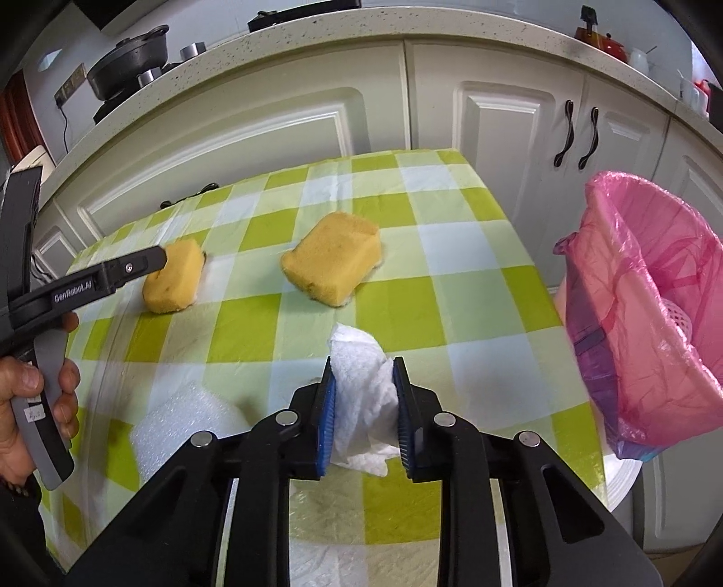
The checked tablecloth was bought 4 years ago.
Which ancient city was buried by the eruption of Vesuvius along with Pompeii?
Herculaneum
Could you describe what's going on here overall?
A black gripper holds a crumpled white tissue over a table with a green and white checked cloth, where two yellow sponges also lie. A hand on the left holds another gripper-like device, and a bin with a pink liner stands on the right. White kitchen cabinets and a speckled countertop run along the back.
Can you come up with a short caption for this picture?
Gripper tidying up a kitchen table
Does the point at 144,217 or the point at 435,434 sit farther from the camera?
point at 144,217
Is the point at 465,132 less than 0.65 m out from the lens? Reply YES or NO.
YES
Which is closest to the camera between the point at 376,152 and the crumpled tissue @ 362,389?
crumpled tissue @ 362,389
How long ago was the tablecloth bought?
4 years ago
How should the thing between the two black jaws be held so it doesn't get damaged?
Grip it gently, since it is soft, thin and could tear if pulled.
